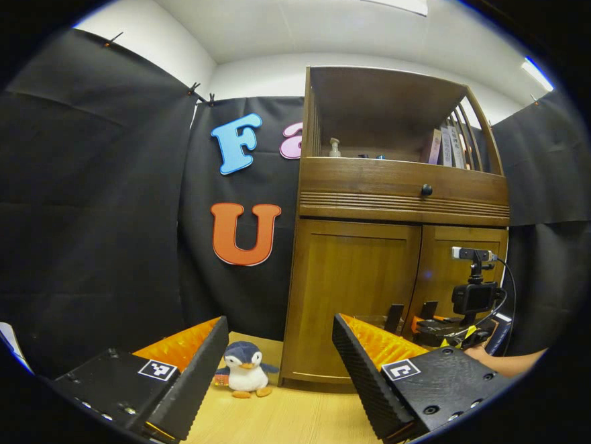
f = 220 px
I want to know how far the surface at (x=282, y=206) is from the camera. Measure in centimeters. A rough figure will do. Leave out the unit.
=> 87
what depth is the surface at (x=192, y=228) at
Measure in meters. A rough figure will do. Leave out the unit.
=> 0.82
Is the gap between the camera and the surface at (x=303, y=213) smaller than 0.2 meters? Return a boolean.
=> False
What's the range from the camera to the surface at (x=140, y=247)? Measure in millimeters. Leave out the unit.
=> 612
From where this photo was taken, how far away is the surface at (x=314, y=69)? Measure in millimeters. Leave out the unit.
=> 523
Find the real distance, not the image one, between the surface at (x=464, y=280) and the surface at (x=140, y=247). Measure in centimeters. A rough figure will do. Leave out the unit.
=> 98
